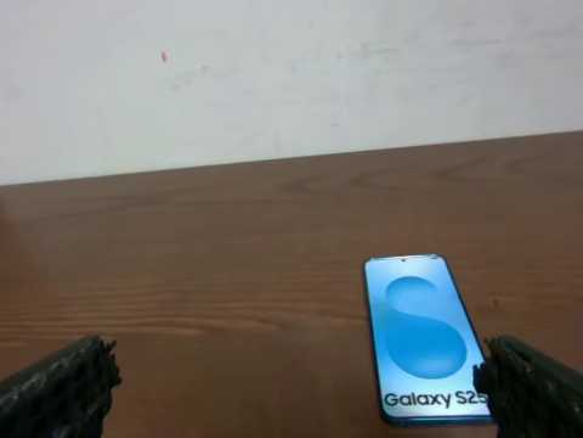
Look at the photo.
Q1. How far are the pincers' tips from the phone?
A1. approximately 21.4 cm

